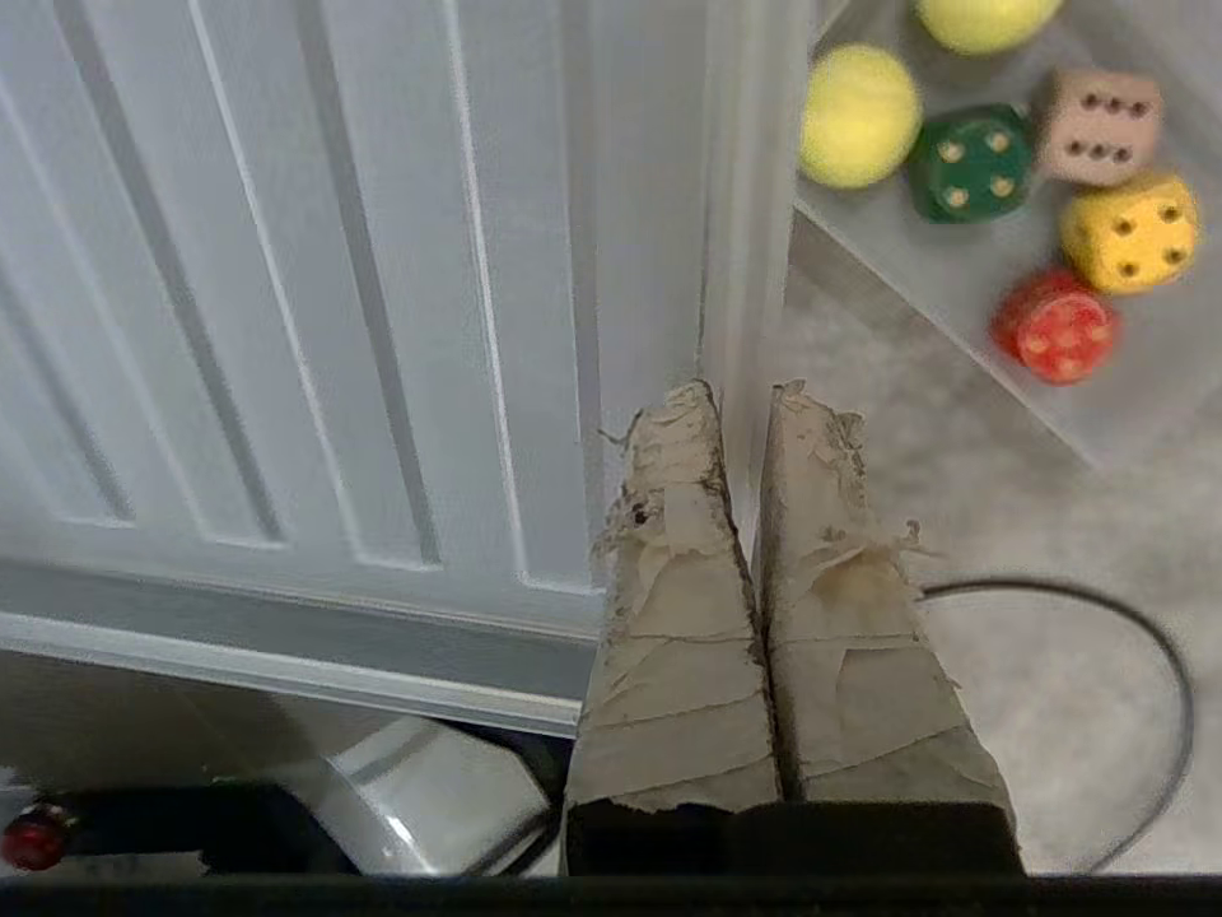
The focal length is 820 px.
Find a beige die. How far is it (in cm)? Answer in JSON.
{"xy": [1096, 129], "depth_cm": 37.8}
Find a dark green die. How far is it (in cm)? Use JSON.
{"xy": [973, 163], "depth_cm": 38.6}
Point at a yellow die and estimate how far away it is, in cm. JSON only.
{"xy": [1130, 234], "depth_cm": 39.6}
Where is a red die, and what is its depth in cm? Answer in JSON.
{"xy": [1055, 327], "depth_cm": 41.9}
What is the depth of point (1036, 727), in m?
0.588
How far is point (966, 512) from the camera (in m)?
0.522
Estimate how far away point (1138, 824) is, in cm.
61.8
